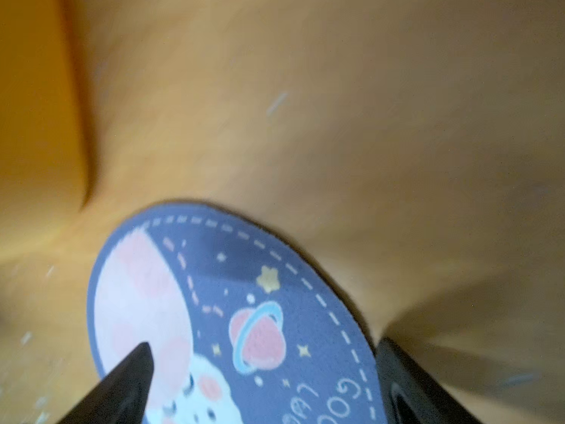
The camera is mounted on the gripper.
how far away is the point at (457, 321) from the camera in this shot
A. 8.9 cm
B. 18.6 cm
A
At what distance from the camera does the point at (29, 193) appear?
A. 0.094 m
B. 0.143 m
A
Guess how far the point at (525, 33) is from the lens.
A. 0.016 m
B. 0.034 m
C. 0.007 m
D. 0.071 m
D
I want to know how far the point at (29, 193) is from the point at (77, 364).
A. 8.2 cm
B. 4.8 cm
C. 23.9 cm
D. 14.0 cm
D
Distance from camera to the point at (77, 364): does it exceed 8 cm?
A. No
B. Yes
B
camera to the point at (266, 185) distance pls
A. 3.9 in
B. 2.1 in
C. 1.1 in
A
